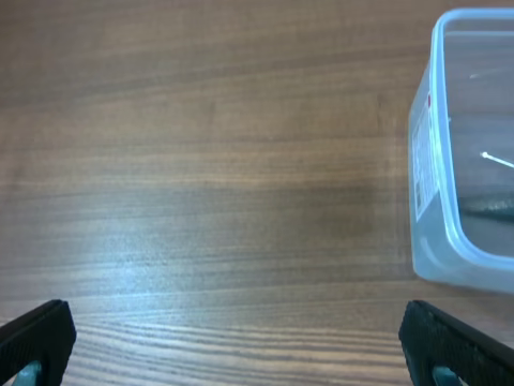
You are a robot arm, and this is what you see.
the white label left/right from fingers: right: 0.131 metres
the container located at (500, 87) forward distance from tips along the approach axis: 0.269 metres
jaw alignment to the container located at (500, 87): right: 0.248 metres, up: 0.020 metres
